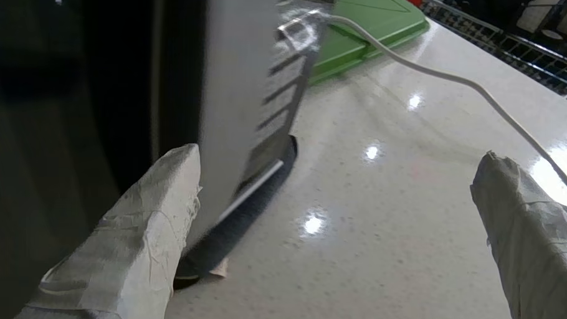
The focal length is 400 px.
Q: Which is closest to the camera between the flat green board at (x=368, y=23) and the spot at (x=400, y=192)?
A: the spot at (x=400, y=192)
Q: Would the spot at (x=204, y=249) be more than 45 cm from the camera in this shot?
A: no
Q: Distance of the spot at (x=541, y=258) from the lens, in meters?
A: 0.085 m
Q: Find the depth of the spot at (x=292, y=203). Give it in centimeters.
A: 33.9 cm
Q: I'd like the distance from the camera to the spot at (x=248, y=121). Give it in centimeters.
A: 16.0 cm
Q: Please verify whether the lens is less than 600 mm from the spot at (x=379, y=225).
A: yes
